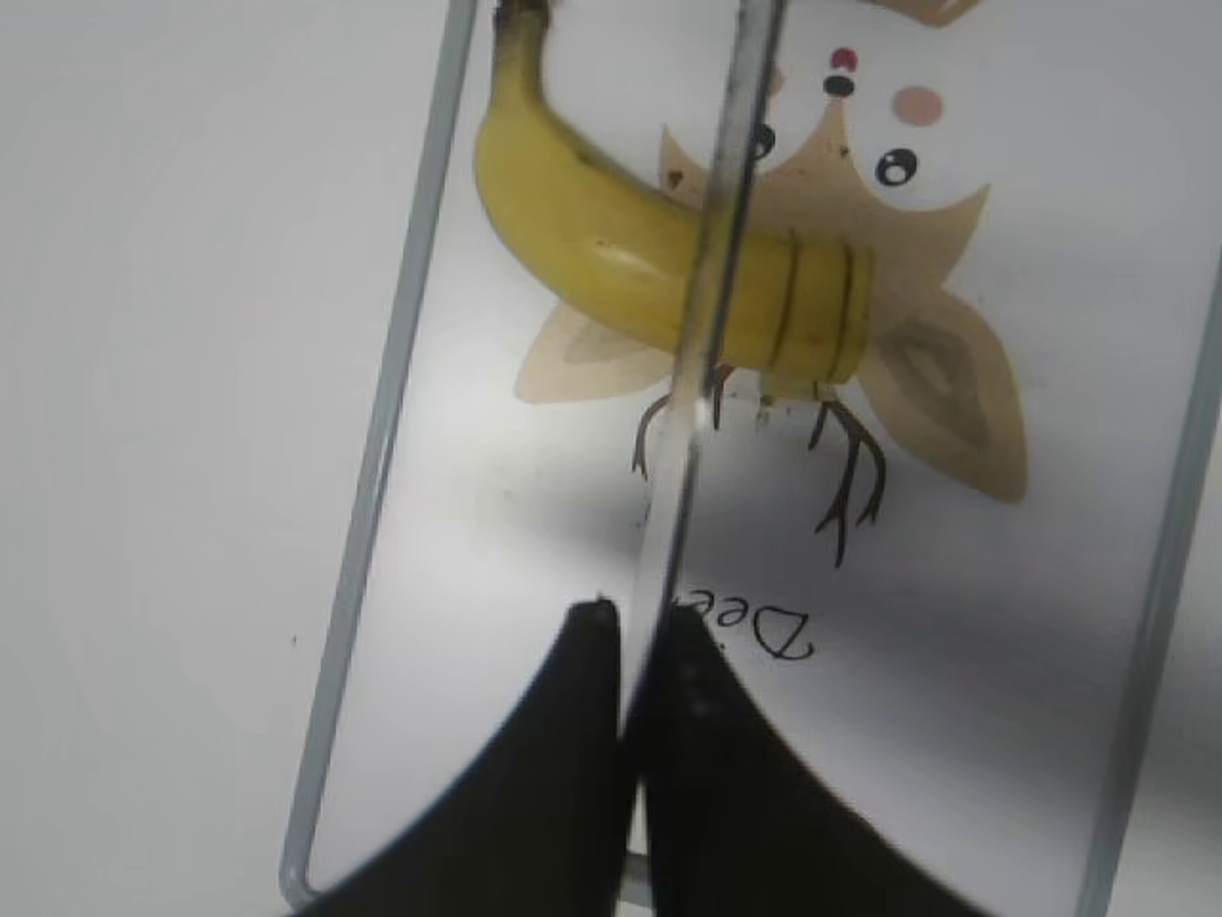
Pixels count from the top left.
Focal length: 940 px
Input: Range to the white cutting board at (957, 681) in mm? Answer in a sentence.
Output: I'd say 252 mm.
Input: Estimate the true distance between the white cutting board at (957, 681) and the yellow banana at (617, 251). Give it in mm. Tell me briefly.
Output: Close to 145 mm.
